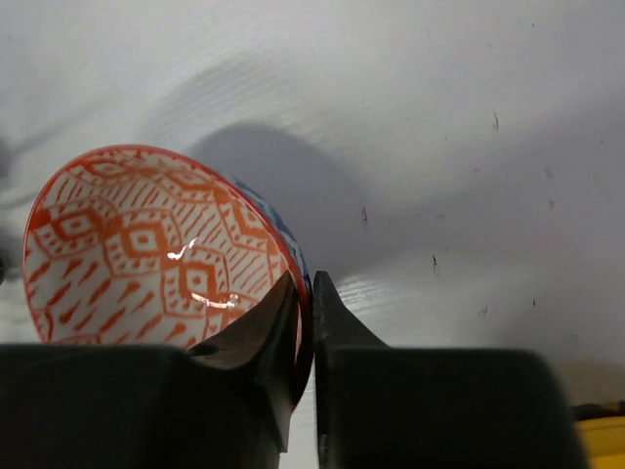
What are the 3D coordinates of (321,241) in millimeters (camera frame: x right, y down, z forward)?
(1, 4, 170)

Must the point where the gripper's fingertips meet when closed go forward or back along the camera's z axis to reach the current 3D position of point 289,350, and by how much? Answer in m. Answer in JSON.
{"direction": "back", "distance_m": 0.042}

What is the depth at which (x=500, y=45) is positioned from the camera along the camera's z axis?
0.442 feet

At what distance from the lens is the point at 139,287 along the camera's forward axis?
0.171m

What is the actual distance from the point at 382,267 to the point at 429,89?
2.92 inches

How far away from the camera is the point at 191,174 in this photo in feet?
0.496

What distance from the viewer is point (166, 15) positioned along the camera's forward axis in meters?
0.157

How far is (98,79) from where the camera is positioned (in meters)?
0.172

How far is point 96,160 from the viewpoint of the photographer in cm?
13.3

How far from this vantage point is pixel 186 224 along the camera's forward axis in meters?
0.168

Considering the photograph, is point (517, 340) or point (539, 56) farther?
point (517, 340)

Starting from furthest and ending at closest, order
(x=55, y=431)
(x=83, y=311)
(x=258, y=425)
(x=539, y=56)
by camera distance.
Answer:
(x=83, y=311) → (x=539, y=56) → (x=258, y=425) → (x=55, y=431)

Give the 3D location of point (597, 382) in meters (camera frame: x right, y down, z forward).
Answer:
(0.117, 0.063, 0.160)

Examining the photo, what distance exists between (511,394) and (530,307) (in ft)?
0.485

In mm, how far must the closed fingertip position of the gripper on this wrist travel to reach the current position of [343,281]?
29

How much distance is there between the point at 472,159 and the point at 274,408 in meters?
0.116

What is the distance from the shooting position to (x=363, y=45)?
5.68 inches

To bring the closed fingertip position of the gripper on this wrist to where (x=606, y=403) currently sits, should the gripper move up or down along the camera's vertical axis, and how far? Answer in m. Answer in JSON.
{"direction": "down", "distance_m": 0.054}

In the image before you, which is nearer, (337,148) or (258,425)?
(258,425)

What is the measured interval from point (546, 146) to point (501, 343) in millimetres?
84

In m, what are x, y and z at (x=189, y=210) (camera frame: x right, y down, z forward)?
(-0.056, -0.009, 0.165)

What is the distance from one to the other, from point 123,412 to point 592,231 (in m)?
0.166

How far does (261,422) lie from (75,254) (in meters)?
0.126

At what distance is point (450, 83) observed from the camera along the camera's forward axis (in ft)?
0.465

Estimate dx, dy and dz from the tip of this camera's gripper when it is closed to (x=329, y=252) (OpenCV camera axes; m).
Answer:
(0.010, -0.010, 0.022)

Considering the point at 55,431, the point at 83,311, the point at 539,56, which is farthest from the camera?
the point at 83,311

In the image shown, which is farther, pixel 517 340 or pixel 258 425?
pixel 517 340
